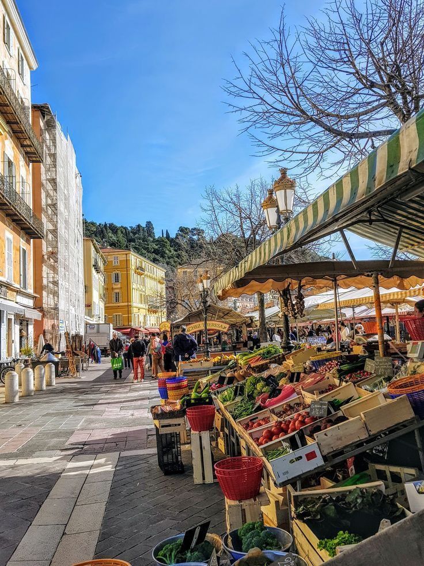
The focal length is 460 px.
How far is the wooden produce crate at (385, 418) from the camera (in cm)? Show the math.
Opposite edges: (365, 425), (411, 405)
True span ~ 35.6 cm
Apparent span = sqrt((411 - 365)**2 + (425 - 405)**2) = 50 px
Depth = focal length * true span / apparent span = 460 * 35.6 / 50 = 327.5 cm
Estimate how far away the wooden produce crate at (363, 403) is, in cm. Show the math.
Opposite edges: (343, 414), (383, 394)
True span ~ 36.8 cm
Apparent span = sqrt((383 - 343)**2 + (414 - 394)**2) = 45 px
Depth = focal length * true span / apparent span = 460 * 36.8 / 45 = 376.2 cm
